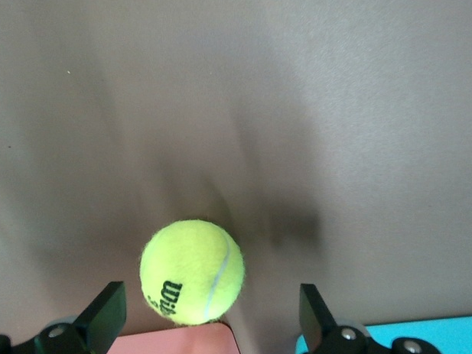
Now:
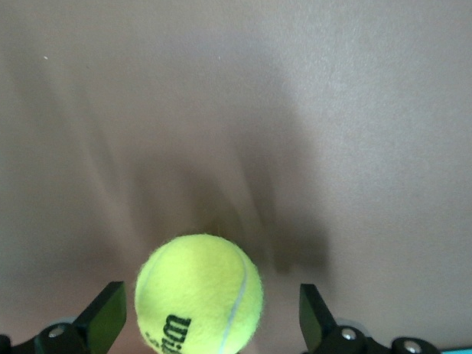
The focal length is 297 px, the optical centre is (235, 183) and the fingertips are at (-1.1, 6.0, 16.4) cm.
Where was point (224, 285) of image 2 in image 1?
[209, 259]
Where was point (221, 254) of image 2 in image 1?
[208, 236]
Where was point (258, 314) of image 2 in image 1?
[238, 284]
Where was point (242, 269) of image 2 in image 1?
[226, 248]
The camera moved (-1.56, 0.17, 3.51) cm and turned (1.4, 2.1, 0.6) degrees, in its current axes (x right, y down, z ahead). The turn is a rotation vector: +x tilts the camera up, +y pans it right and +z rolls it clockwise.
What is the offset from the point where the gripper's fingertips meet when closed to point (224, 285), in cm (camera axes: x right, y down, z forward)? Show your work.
Match in image 1: (209, 259)
Lens distortion: small
With the camera's turn undone = (209, 259) rotated by (-1.4, -2.1, -0.6) degrees = (199, 267)
Disparity in x = 199 − 224 = -25 px
Pixels from centre = 199 − 235 = -36 px
Depth = (focal length × move right − pixels from centre × move ahead) ÷ disparity = (297 × (-1.56) − (-36) × 3.51) ÷ (-25) = (-463.32 − (-126.36)) ÷ (-25) = -336.96 ÷ (-25) = 13.5 cm
Right of the camera = (x − centre x) × depth ÷ focal length = (224 − 235) × 13.5 ÷ 297 = -0.5 cm
Down from the camera = (y − centre y) × depth ÷ focal length = (285 − 183) × 13.5 ÷ 297 = 4.6 cm
Offset = (right, down, depth) − fingertips = (-0.5, 4.6, 13.5) − (-1.1, 6.0, 16.4) = (0.6, -1.4, -2.9) cm
Between the fingers? maybe
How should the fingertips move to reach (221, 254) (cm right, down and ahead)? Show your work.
Match in image 1: (208, 236)
Lens distortion: small
With the camera's turn undone = (208, 236) rotated by (-1.4, -2.1, -0.6) degrees = (197, 244)
Disparity in x = 197 − 221 = -24 px
Pixels from centre = 197 − 235 = -38 px
Depth = (focal length × move right − pixels from centre × move ahead) ÷ disparity = (297 × (-1.56) − (-38) × 3.51) ÷ (-24) = (-463.32 − (-133.38)) ÷ (-24) = -329.94 ÷ (-24) = 13.7 cm
Right of the camera = (x − centre x) × depth ÷ focal length = (221 − 235) × 13.7 ÷ 297 = -0.6 cm
Down from the camera = (y − centre y) × depth ÷ focal length = (254 − 183) × 13.7 ÷ 297 = 3.3 cm
Offset = (right, down, depth) − fingertips = (-0.6, 3.3, 13.7) − (-1.1, 6.0, 16.4) = (0.5, -2.7, -2.7) cm
Between the fingers? no
